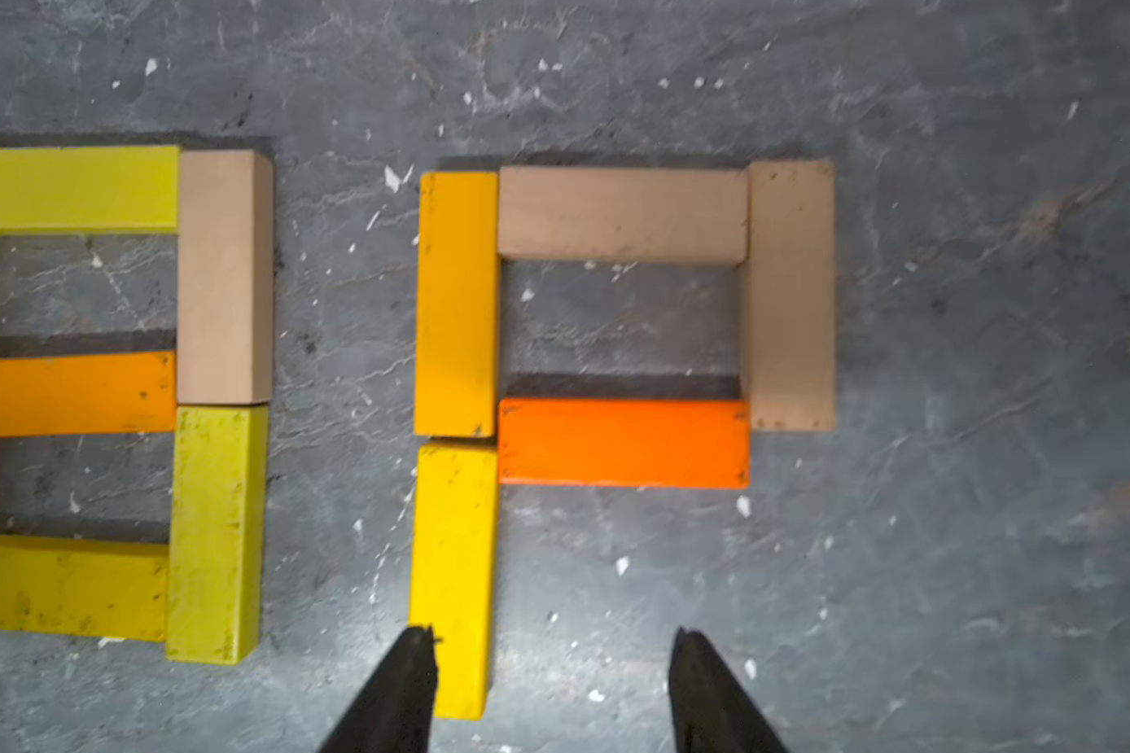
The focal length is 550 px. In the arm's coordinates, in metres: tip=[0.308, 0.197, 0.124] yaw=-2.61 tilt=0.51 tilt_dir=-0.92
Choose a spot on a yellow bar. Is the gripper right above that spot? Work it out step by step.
Yellow bar: pixel (31, 190)
Spot straight below the gripper: (582, 498)
Offset right in the picture: about -0.211 m
Offset up in the picture: about 0.109 m
Picture right, in the arm's axes = (cos(yaw), sin(yaw)) = (cos(-2.61), sin(-2.61)) = (-0.862, -0.507)
Picture up, in the arm's axes = (-sin(yaw), cos(yaw)) = (0.507, -0.862)
Move = offset right * picture right + offset up * picture up = -0.211 * (-0.862, -0.507) + 0.109 * (0.507, -0.862) = (0.237, 0.013) m
Goal = tip + move = (0.308, 0.197) + (0.237, 0.013) = (0.545, 0.210) m
Length of the move = sqrt(0.237^2 + 0.013^2) = 0.237 m
Lined up (within 0.02 m)? 0.237 >= 0.02, so no
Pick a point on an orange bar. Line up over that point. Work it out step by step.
Orange bar: pixel (568, 441)
Spot straight below the gripper: (582, 498)
Offset right in the picture: about -0.004 m
Offset up in the picture: about 0.022 m
Picture right, in the arm's axes = (cos(yaw), sin(yaw)) = (cos(-2.61), sin(-2.61)) = (-0.862, -0.507)
Picture up, in the arm's axes = (-sin(yaw), cos(yaw)) = (0.507, -0.862)
Move = offset right * picture right + offset up * picture up = -0.004 * (-0.862, -0.507) + 0.022 * (0.507, -0.862) = (0.015, -0.017) m
Goal = tip + move = (0.308, 0.197) + (0.015, -0.017) = (0.323, 0.180) m
Length of the move = sqrt(0.015^2 + (-0.017)^2) = 0.023 m
Lined up already (within 0.02 m)? 0.023 >= 0.02, so no
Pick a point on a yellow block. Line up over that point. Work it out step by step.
Yellow block: pixel (460, 262)
Spot straight below the gripper: (582, 498)
Offset right in the picture: about -0.044 m
Offset up in the picture: about 0.083 m
Picture right, in the arm's axes = (cos(yaw), sin(yaw)) = (cos(-2.61), sin(-2.61)) = (-0.862, -0.507)
Picture up, in the arm's axes = (-sin(yaw), cos(yaw)) = (0.507, -0.862)
Move = offset right * picture right + offset up * picture up = -0.044 * (-0.862, -0.507) + 0.083 * (0.507, -0.862) = (0.080, -0.049) m
Goal = tip + move = (0.308, 0.197) + (0.080, -0.049) = (0.388, 0.148) m
Length of the move = sqrt(0.080^2 + (-0.049)^2) = 0.094 m
Lined up already (within 0.02 m)? 0.094 >= 0.02, so no
